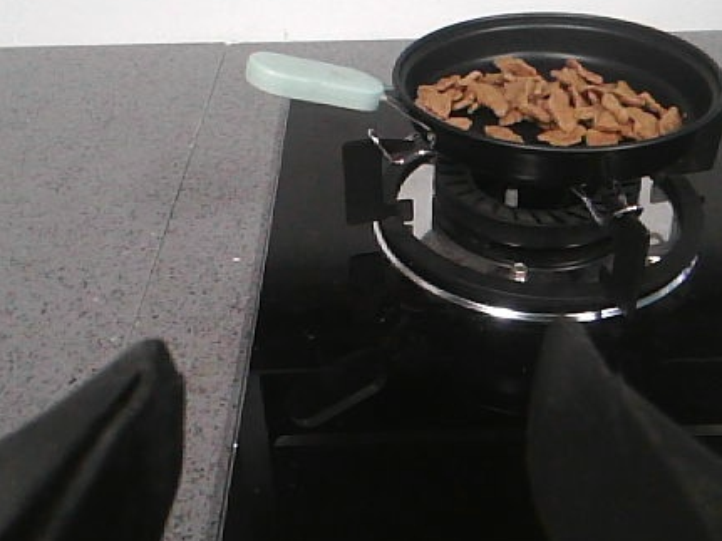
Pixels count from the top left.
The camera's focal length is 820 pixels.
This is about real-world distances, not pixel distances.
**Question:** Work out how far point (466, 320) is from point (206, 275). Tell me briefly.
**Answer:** Looks like 14.1 cm.

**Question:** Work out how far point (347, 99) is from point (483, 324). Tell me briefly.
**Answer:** Looks like 12.4 cm.

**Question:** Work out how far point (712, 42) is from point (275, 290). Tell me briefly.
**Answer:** Looks like 44.5 cm.

